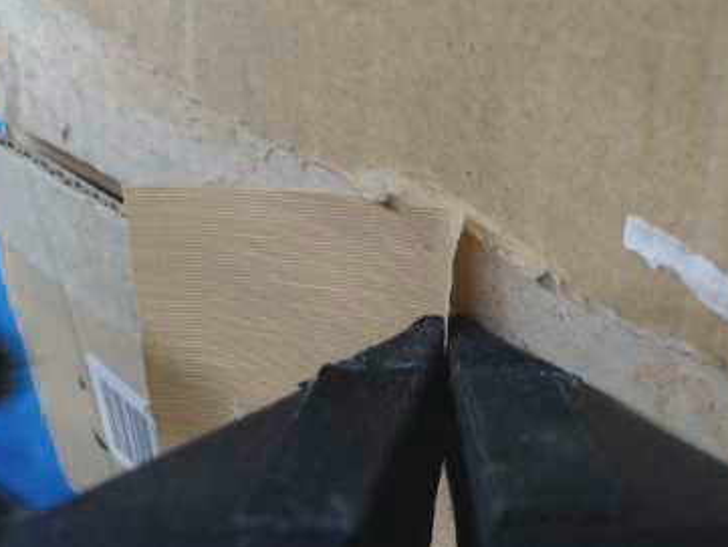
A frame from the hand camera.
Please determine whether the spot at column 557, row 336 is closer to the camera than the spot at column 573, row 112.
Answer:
Nope
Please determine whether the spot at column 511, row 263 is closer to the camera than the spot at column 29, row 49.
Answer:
Yep
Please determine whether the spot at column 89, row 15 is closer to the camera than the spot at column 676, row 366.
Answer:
Nope
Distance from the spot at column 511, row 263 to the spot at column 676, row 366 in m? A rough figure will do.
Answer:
Roughly 0.03 m in a straight line.
